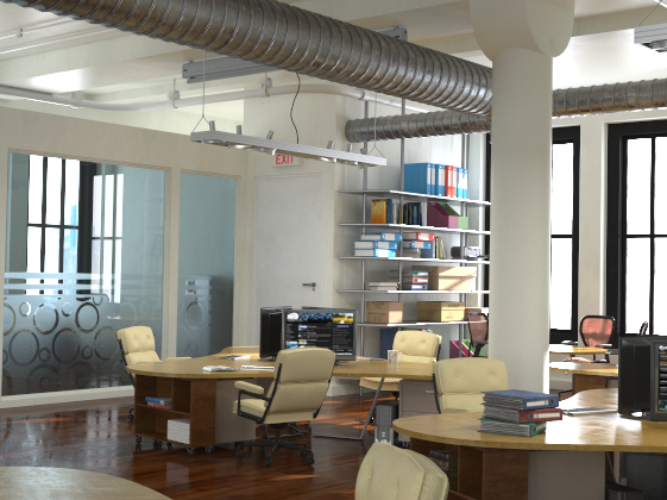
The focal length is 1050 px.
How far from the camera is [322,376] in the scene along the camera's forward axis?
924 cm

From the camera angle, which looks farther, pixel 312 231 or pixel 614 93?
pixel 312 231

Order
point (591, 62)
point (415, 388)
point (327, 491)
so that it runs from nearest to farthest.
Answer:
1. point (327, 491)
2. point (415, 388)
3. point (591, 62)

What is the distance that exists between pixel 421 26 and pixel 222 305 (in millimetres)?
5756

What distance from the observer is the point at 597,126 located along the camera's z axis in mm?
16392

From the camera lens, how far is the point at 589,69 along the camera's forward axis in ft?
48.6

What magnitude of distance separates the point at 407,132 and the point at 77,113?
18.1 ft

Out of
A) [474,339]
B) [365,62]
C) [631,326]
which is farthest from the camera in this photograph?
[631,326]

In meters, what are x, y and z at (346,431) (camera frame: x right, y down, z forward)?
(0.12, 1.91, 11.31)

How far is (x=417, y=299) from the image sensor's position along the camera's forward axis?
16282 mm

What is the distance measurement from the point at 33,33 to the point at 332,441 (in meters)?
5.91

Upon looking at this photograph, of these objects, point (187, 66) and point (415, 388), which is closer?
point (415, 388)

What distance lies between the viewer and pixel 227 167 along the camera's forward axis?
49.3 ft

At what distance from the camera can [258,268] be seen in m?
15.3

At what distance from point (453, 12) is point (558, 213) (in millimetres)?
12887

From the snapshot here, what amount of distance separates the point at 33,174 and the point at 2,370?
7.76 ft

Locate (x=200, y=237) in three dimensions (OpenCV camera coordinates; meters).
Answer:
(-1.86, -0.17, 14.69)

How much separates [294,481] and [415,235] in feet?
23.3

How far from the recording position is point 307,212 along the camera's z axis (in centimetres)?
1481

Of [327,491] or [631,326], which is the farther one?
[631,326]

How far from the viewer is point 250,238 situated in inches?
604

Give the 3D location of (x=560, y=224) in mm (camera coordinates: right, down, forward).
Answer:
(4512, -525, 22595)

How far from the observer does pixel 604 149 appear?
16.4 m
